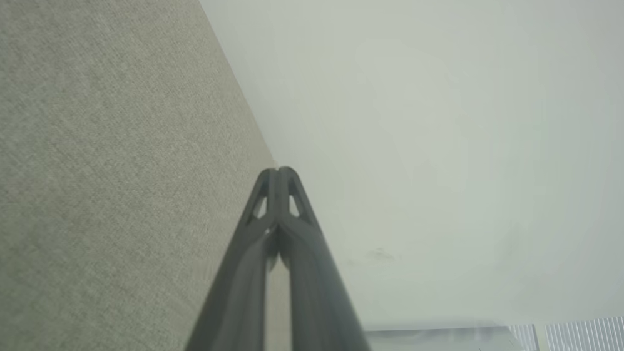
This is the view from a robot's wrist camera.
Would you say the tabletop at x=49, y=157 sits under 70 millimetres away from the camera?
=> no
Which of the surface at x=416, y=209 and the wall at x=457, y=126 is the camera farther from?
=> the surface at x=416, y=209
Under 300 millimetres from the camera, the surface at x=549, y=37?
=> no
